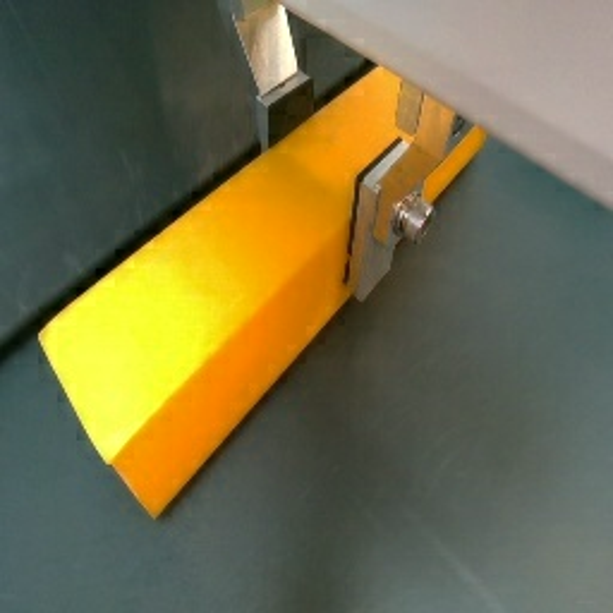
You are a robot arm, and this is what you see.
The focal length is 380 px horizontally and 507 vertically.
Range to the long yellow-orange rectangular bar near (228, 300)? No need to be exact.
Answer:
10 cm
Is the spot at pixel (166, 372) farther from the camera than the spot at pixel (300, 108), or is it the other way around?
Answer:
the spot at pixel (300, 108)
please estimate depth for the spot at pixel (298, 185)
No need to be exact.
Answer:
12 cm
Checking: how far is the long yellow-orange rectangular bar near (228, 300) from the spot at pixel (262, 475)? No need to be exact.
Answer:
5 cm
